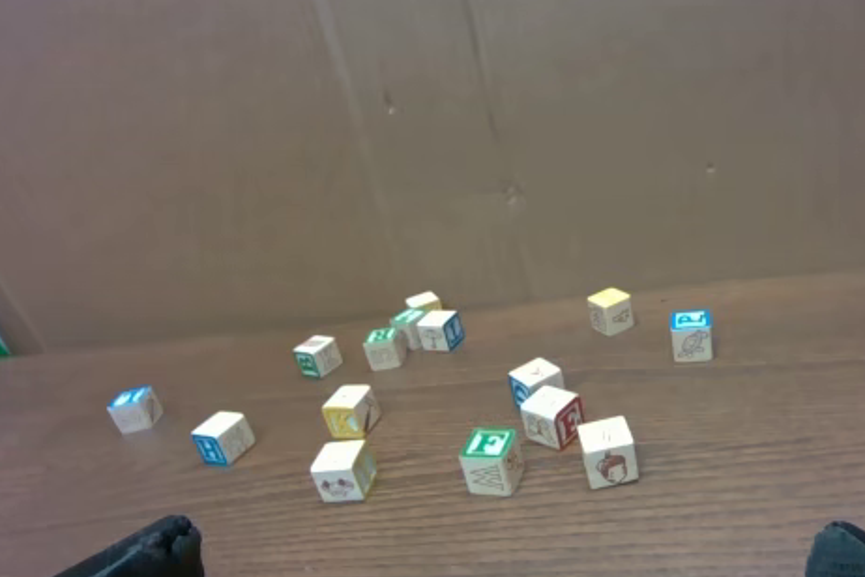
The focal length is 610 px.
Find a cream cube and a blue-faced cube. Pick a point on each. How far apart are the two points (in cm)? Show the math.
Cream cube: pixel (345, 463), depth ≈ 40.3 cm
Blue-faced cube: pixel (137, 409), depth ≈ 56.5 cm
Offset in the image plane ≈ 24.3 cm
Depth offset = 56.5 - 40.3 = 16.2 cm
Distance = √(offset in the image plane² + depth offset²) = √(24.3² + 16.2²) = 29.2 cm
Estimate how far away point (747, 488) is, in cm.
35.0
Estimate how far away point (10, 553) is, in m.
0.44
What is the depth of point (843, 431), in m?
0.38
